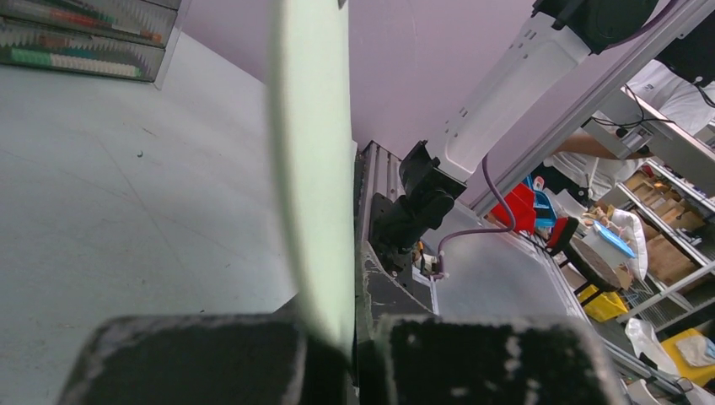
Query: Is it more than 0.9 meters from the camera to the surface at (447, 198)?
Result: No.
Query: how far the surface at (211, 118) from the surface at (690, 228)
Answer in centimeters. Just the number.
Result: 398.4
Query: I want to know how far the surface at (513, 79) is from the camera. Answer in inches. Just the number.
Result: 15.3
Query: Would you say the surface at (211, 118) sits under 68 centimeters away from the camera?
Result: Yes.
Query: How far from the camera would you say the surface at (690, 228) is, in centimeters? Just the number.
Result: 306.5
